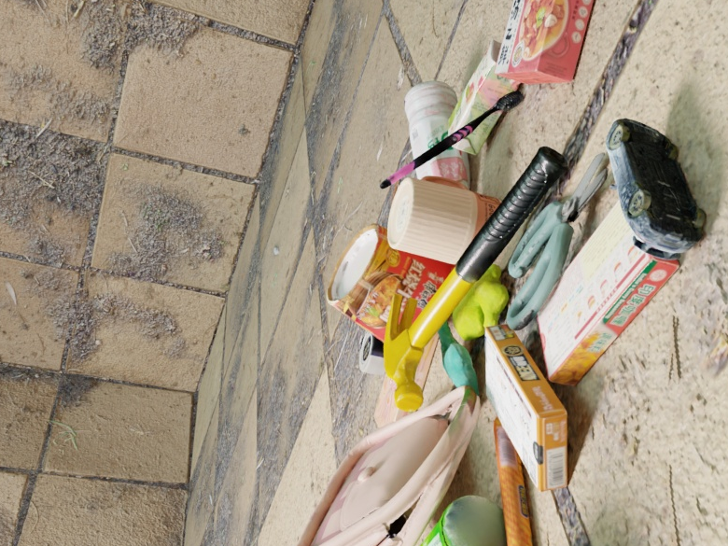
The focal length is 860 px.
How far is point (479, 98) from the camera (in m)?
0.955
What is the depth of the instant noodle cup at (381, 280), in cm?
101.1
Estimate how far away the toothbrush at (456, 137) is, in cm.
92.0
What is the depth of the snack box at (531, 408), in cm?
73.2
